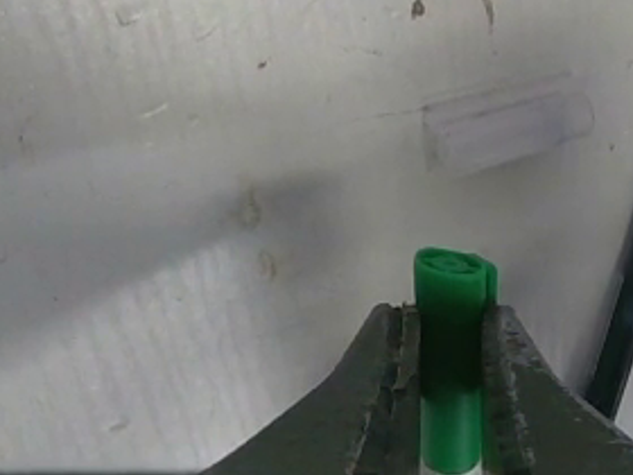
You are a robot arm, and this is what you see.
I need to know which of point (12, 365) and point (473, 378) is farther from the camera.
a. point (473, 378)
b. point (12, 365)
b.

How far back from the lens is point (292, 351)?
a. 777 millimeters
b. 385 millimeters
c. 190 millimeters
c.

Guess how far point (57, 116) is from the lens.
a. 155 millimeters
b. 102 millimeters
a.

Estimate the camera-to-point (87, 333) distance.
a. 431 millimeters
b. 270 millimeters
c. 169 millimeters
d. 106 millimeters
c.

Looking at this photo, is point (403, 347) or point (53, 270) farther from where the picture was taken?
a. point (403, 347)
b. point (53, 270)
b.

